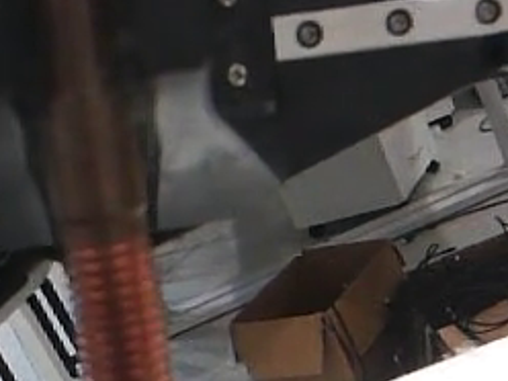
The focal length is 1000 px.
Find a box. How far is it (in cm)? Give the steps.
Position in the image: (308, 332)
Opposite edges: (246, 363), (396, 288)
Apparent span = √((396 - 246)² + (363 - 288)²) = 168 px
True span ≈ 37.0 cm
Depth = focal length × true span / apparent span = 1000 × 37.0 / 168 = 220.2 cm
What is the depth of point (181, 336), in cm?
306.4
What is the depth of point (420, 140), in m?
3.315
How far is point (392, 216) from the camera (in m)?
3.139
